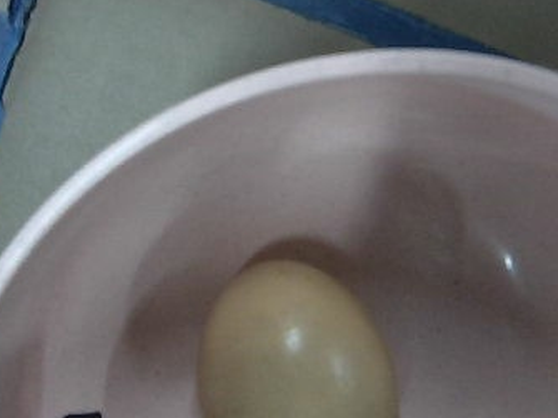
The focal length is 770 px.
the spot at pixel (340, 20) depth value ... 7.0 in.
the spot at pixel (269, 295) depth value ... 6.5 in.
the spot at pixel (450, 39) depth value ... 7.0 in.
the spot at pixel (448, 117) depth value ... 5.9 in.
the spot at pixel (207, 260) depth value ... 7.0 in.
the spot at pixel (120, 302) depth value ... 6.8 in.
